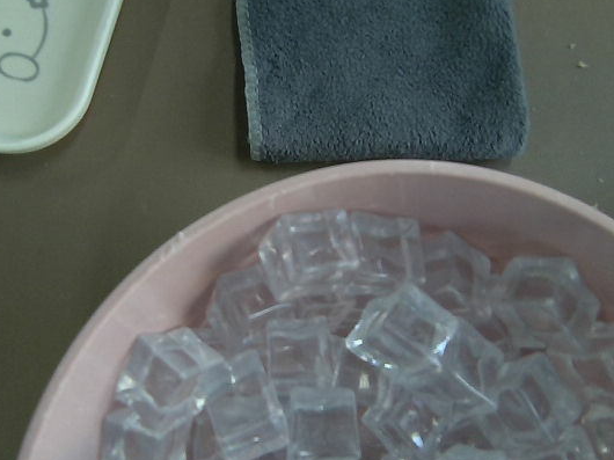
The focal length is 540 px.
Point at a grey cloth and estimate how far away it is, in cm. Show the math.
Location: (372, 60)
Edges: (243, 63), (519, 62)
Size in the image = sqrt((519 - 243)^2 + (63 - 62)^2) = 276 px
True size ≈ 12.0 cm
Depth = focal length * true size / size in the image = 540 * 12.0 / 276 = 23.5 cm
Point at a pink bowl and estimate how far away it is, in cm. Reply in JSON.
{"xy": [509, 214], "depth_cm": 16.0}
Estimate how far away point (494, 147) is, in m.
0.232
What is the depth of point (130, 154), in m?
0.239
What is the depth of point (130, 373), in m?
0.160
